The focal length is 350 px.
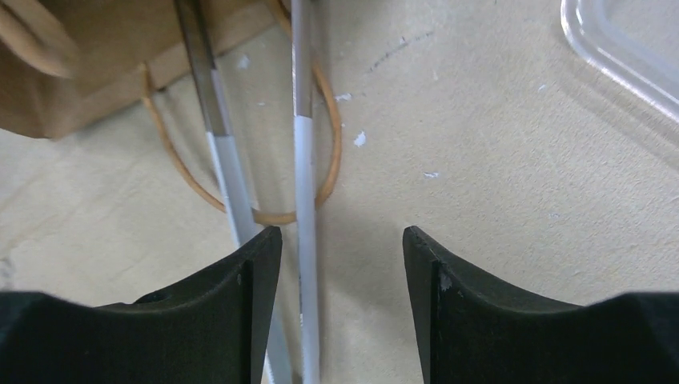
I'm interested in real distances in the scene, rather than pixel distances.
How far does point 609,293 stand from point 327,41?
0.169m

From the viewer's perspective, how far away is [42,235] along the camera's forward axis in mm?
206

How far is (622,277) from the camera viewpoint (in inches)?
5.72

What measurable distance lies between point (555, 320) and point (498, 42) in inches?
5.46

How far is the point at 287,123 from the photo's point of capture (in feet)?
0.558

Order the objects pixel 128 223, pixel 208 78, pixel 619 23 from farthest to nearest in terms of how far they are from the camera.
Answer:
1. pixel 128 223
2. pixel 208 78
3. pixel 619 23

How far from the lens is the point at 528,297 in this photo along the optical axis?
0.075m

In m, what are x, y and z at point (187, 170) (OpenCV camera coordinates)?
(-0.084, -0.014, 0.183)

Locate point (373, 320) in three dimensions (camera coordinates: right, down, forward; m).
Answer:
(0.013, 0.061, 0.169)

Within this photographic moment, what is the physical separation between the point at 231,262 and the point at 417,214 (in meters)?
0.090

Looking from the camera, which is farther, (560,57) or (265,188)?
(265,188)

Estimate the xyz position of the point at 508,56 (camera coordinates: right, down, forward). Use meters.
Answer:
(0.070, -0.061, 0.148)

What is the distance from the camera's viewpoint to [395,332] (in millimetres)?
167

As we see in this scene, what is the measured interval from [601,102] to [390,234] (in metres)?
0.105

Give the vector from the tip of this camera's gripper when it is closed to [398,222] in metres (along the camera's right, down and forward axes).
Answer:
(0.026, -0.004, 0.013)

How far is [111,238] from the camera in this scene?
0.197m

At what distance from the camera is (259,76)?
17.1 cm

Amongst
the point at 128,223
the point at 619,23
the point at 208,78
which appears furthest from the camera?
the point at 128,223

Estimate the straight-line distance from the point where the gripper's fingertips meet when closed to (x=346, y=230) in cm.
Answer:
1.9

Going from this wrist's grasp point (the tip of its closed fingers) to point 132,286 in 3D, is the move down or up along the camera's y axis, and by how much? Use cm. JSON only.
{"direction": "down", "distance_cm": 3.6}

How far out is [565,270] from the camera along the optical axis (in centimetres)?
15.0

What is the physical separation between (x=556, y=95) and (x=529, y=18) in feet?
0.115

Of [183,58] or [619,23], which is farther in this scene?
[183,58]

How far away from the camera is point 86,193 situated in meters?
0.198

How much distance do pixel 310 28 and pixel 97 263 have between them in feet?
0.588

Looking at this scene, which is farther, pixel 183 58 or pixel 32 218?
pixel 32 218

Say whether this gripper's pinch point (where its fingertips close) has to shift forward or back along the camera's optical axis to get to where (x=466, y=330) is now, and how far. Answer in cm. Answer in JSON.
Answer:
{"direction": "back", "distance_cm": 7.7}
